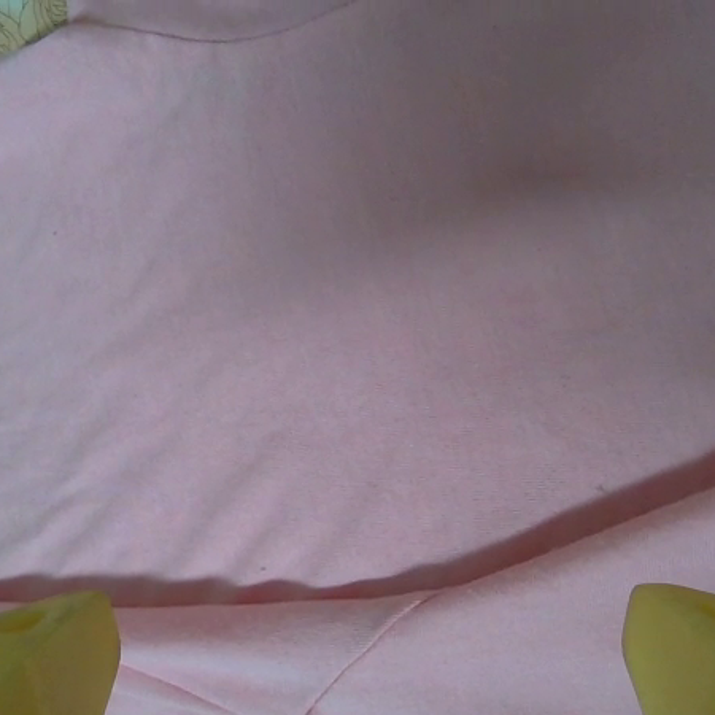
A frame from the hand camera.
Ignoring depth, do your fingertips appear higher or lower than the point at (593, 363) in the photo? lower
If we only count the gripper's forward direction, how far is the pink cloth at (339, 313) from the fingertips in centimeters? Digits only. 9
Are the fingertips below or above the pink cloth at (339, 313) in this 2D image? below
